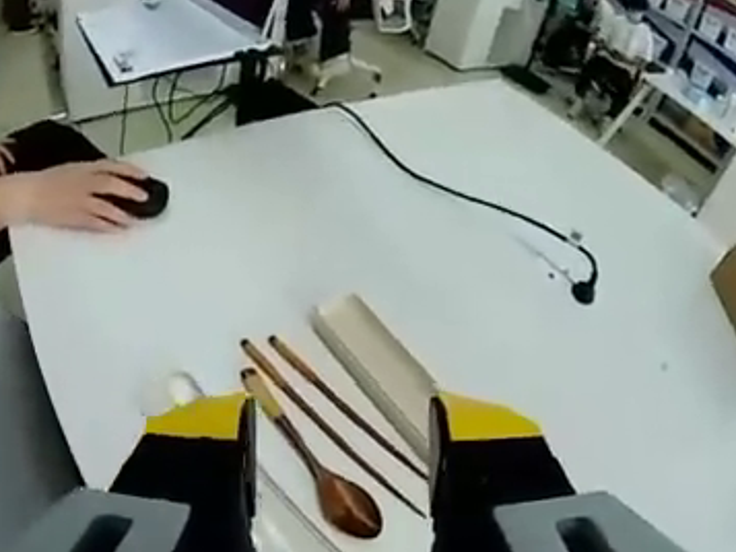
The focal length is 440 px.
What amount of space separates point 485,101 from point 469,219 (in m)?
0.50

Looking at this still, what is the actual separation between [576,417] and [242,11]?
77.8 cm

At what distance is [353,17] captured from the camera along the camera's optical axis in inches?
84.29

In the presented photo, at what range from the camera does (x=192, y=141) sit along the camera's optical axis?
1.975 feet

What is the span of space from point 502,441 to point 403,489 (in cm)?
30.5

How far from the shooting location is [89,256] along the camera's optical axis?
0.42 meters

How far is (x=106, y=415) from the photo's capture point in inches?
12.50

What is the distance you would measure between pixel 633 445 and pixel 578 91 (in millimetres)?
3625

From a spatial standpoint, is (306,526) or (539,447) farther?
(306,526)

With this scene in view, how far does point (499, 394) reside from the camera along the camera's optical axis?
0.44 metres

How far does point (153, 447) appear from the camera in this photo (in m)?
0.08

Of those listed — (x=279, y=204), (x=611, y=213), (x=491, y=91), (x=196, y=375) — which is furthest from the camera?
(x=491, y=91)

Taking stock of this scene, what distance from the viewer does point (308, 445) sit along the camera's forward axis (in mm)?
358

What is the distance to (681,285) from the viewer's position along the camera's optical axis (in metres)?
0.66

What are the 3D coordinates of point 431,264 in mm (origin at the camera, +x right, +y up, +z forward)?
(80, 13, 545)

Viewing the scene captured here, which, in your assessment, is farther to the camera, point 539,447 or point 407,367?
point 407,367

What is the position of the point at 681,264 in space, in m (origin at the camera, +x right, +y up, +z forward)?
(0.624, -0.006, 0.707)

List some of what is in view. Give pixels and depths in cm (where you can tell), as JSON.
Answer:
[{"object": "spoon", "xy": [316, 470], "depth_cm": 34.0}, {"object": "tan tray", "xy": [376, 349], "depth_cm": 43.2}, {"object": "pale lid", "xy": [293, 540], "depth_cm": 29.8}, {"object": "white bench", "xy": [271, 229], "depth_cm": 52.0}, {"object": "mouse", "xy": [155, 196], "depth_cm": 47.2}, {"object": "black cable", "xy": [477, 200]}]
